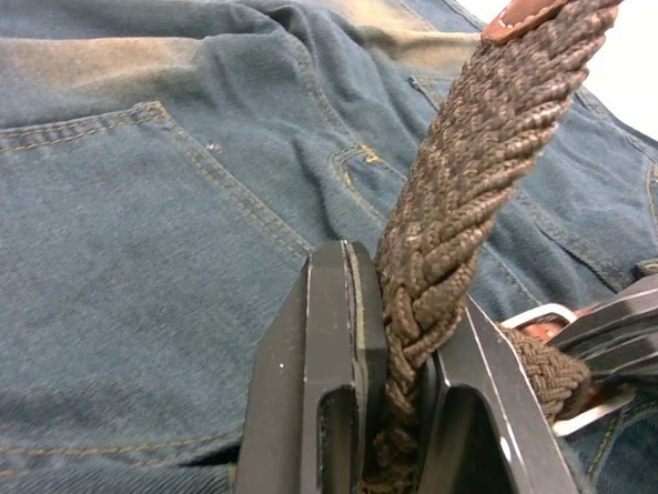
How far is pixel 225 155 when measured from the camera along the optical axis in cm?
22.0

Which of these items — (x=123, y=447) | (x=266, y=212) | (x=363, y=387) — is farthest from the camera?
(x=266, y=212)

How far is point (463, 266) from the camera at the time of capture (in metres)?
0.060

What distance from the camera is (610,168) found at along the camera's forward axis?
0.959ft

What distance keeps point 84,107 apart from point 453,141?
0.201m

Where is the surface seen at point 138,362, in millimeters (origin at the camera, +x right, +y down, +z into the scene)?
(-63, 38, 143)

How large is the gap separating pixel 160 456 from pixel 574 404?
12.5cm

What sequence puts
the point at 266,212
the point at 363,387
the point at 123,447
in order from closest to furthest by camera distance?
1. the point at 363,387
2. the point at 123,447
3. the point at 266,212

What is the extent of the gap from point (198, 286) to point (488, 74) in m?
0.129

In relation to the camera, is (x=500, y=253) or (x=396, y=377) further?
(x=500, y=253)

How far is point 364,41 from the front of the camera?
0.318 meters

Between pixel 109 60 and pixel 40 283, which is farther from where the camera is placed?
pixel 109 60

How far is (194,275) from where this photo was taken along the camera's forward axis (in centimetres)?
17.0

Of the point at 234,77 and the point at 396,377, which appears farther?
the point at 234,77

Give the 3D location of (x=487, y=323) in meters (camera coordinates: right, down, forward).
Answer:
(0.025, 0.012, 0.067)

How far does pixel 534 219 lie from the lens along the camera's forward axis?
0.238 m

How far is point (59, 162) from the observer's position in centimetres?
18.8

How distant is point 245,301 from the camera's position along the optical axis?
167 mm

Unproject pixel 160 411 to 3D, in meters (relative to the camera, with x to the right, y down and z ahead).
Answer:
(-0.052, 0.050, 0.134)

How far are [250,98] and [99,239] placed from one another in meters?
0.119

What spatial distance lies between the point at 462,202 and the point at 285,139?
0.623 ft

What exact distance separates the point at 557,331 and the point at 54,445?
0.177 meters

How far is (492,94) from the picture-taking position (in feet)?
0.231
